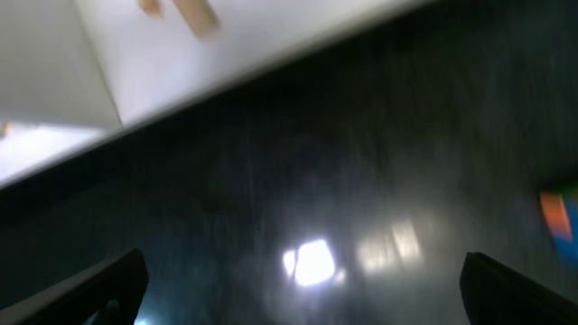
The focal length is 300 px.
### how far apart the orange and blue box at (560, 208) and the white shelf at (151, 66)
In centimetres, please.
34.1

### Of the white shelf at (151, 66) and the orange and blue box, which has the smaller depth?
white shelf

